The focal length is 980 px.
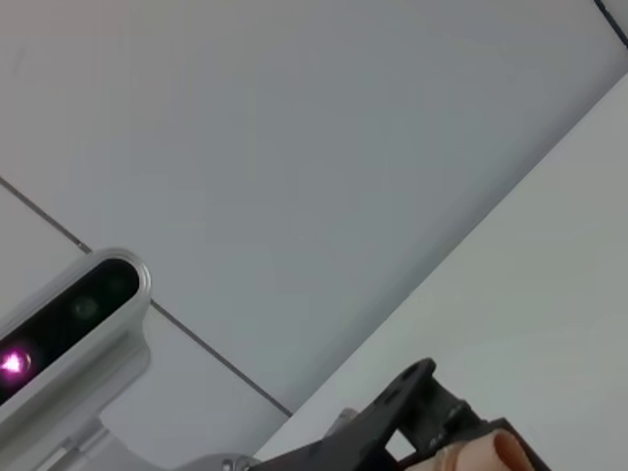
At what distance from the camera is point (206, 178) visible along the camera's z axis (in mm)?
699

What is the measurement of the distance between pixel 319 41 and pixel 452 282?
20.2cm

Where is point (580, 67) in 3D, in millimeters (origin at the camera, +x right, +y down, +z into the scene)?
(206, -130, 755)

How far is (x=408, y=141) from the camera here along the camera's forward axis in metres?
0.73

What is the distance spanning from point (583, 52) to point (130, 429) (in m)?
0.45

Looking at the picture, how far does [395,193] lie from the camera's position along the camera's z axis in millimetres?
746

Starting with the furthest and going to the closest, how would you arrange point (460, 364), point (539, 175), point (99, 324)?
point (539, 175) > point (460, 364) > point (99, 324)

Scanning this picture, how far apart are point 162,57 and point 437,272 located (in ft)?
0.85

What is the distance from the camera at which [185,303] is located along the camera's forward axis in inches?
28.58

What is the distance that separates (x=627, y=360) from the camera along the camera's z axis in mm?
549

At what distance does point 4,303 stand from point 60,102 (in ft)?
0.47

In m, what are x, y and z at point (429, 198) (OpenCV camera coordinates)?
(0.090, -0.029, 0.756)

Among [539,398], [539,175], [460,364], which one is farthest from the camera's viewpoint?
[539,175]

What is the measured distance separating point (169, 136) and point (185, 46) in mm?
62

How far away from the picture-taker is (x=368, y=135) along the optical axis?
2.377 ft

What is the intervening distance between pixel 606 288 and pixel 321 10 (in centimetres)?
27.0

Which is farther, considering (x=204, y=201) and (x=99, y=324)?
(x=204, y=201)

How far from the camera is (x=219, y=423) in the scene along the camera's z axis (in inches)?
30.19

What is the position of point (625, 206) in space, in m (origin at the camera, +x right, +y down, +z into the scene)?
(0.207, -0.019, 0.642)

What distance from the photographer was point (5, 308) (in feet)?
2.26

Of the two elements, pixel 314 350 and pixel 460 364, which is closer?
pixel 460 364

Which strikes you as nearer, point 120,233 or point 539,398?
point 539,398

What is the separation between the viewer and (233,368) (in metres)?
0.76
